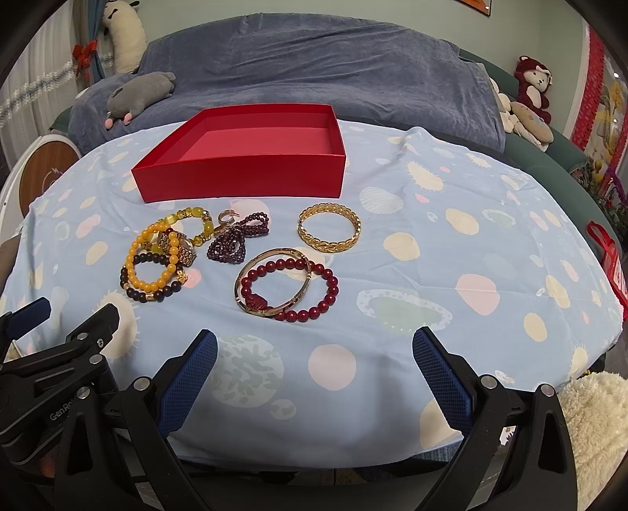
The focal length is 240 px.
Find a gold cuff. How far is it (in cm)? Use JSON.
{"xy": [330, 247], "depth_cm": 19.8}
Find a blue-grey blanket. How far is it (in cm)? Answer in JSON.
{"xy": [373, 70], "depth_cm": 94.0}
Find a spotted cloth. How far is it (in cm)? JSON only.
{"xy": [465, 249], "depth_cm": 21.2}
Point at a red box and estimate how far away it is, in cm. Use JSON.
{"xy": [245, 160], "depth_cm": 21.0}
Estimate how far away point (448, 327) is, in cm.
15.6
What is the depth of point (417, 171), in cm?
30.3
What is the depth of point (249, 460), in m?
0.101
